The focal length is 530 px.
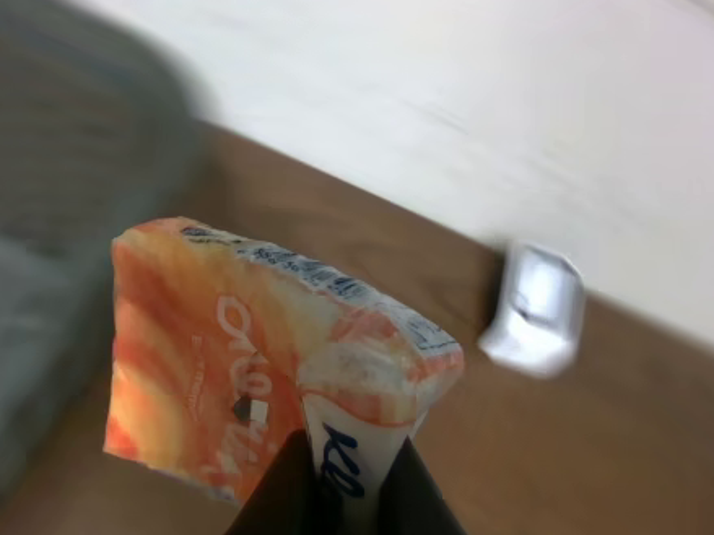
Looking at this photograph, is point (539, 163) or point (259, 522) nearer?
point (259, 522)

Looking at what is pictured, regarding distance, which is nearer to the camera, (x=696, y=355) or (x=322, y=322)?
(x=322, y=322)

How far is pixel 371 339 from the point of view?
0.079 metres

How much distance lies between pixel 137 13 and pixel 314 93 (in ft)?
0.654

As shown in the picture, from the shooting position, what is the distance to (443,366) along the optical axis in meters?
0.083

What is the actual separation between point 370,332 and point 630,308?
749 mm

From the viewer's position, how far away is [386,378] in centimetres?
7.5

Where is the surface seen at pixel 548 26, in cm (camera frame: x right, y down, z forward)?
(16.7, -21.0, 46.5)

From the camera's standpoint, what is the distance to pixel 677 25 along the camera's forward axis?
444mm

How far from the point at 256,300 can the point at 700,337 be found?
0.819 meters

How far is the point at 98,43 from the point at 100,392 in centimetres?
39.1

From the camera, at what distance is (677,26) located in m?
0.446

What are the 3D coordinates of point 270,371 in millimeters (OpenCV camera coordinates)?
(-16, 19, 98)

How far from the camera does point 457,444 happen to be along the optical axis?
546 millimetres

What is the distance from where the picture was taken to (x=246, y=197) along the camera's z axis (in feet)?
1.979

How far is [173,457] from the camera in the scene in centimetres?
12.2

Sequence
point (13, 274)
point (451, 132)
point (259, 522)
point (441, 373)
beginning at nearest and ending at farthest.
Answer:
point (259, 522), point (441, 373), point (13, 274), point (451, 132)

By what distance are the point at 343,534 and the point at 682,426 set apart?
2.466 feet

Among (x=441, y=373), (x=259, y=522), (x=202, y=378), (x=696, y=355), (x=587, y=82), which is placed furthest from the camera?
(x=696, y=355)

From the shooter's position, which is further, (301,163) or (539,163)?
(301,163)

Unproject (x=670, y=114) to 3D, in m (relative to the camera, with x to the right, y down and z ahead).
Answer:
(0.295, -0.144, 0.504)

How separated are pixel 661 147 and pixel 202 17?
47.7cm

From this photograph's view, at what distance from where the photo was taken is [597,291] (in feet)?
2.355
